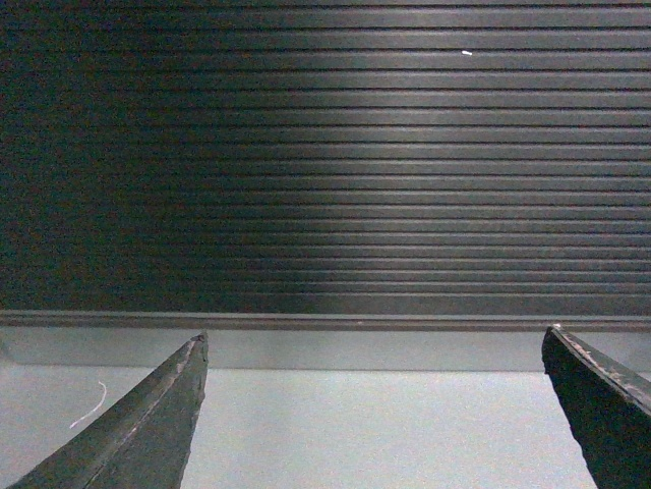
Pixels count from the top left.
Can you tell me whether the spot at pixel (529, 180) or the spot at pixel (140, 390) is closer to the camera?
the spot at pixel (140, 390)
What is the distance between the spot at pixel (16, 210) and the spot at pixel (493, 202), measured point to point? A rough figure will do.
about 72 centimeters
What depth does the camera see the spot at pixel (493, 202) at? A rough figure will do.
about 60 centimeters
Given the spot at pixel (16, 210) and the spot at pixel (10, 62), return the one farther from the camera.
the spot at pixel (16, 210)
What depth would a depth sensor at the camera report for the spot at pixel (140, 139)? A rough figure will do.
about 56 centimeters
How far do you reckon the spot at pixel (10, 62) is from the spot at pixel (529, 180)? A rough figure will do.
about 71 centimeters
